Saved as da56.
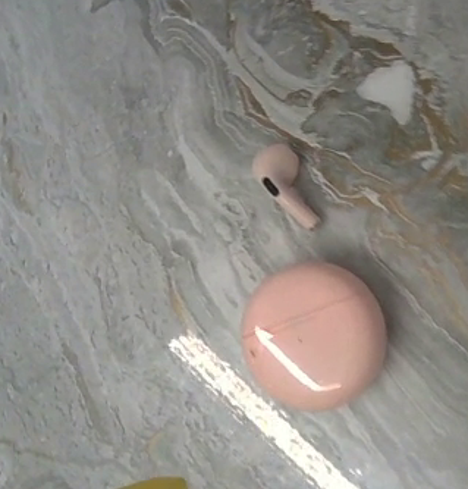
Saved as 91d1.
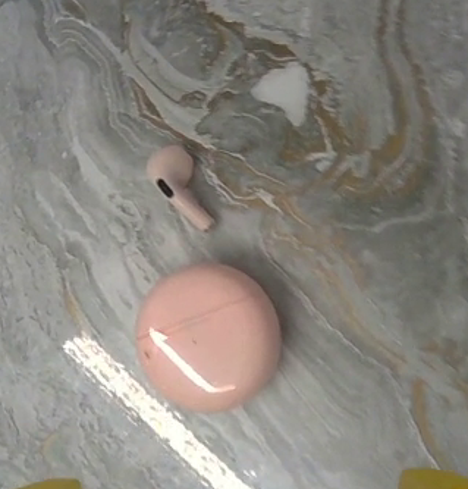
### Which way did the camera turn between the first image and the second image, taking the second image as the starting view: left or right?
left

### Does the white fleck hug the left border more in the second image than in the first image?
yes

